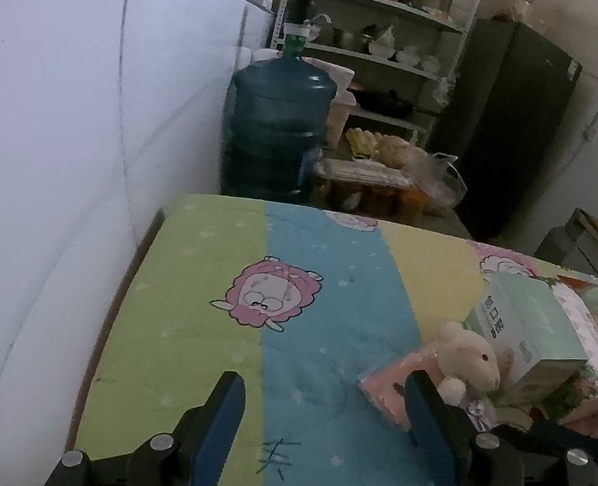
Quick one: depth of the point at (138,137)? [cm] 26.8 centimeters
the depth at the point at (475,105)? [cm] 157.3 centimeters
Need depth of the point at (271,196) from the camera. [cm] 90.1 centimeters
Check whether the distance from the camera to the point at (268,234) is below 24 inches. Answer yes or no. yes
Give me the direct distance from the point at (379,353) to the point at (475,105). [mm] 1873 millimeters
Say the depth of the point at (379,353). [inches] 9.0 inches
